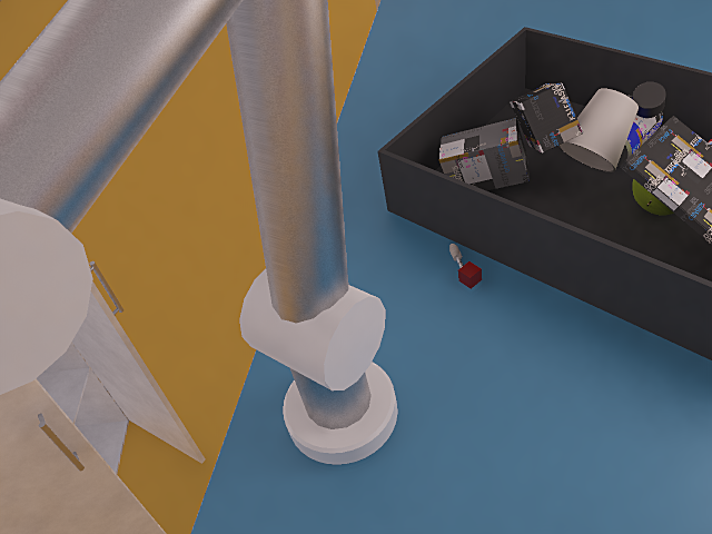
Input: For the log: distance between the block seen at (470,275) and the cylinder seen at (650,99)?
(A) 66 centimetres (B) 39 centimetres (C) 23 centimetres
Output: B
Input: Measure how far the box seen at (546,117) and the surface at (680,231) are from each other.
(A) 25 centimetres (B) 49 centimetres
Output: A
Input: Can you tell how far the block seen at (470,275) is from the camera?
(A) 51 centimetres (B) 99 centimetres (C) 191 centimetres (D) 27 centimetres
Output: B
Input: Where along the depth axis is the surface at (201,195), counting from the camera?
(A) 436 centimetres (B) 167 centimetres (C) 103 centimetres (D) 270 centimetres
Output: D
